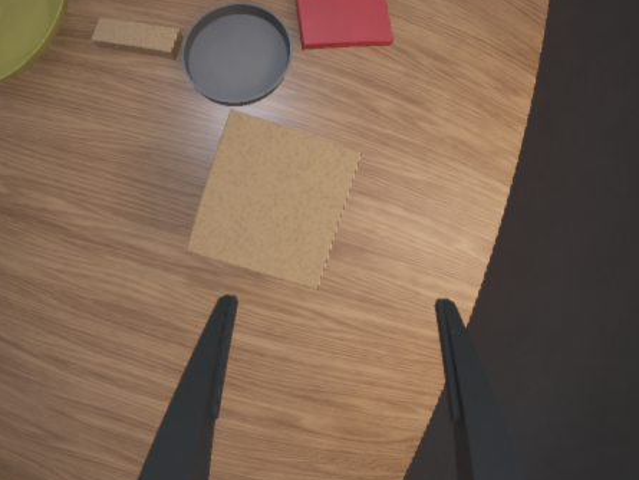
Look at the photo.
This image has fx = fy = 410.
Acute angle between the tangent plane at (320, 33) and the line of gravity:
90°
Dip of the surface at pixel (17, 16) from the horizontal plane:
0°
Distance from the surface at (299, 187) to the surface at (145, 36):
8 inches
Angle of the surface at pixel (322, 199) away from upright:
90°
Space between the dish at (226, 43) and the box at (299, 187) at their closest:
1 inch
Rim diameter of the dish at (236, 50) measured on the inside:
4 inches
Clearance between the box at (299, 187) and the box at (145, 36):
4 inches
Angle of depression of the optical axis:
80°
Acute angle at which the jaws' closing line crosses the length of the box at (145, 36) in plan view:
14°
